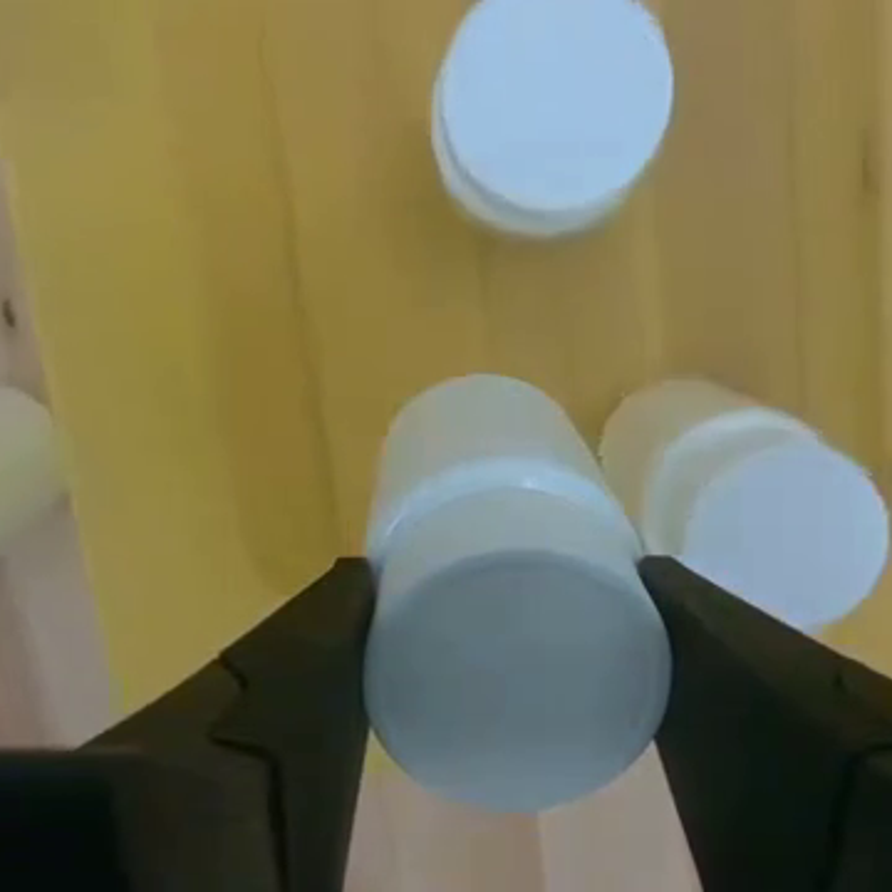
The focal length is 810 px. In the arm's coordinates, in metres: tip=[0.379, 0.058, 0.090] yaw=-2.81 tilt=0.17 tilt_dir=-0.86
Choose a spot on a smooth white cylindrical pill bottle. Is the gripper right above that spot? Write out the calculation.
Smooth white cylindrical pill bottle: at (514, 608)
Spot straight below the gripper: (509, 589)
Gap right in the picture ~ 0.000 m
Gap up in the picture ~ 0.005 m (measured parallel to the ground, though from here the point appears below the landing spot)
Picture right, in the arm's axes = (cos(yaw), sin(yaw)) = (cos(-2.81), sin(-2.81)) = (-0.946, -0.326)
Picture up, in the arm's axes = (-sin(yaw), cos(yaw)) = (0.326, -0.946)
Move = gap right * picture right + gap up * picture up = 0.000 * (-0.946, -0.326) + 0.005 * (0.326, -0.946) = (0.002, -0.005) m
Target = tip + move = (0.379, 0.058) + (0.002, -0.005) = (0.381, 0.053) m
Length of the move = sqrt(0.002**2 + (-0.005)**2) = 0.005 m
Lined up (within 0.02 m)? 0.005 < 0.02, so yes
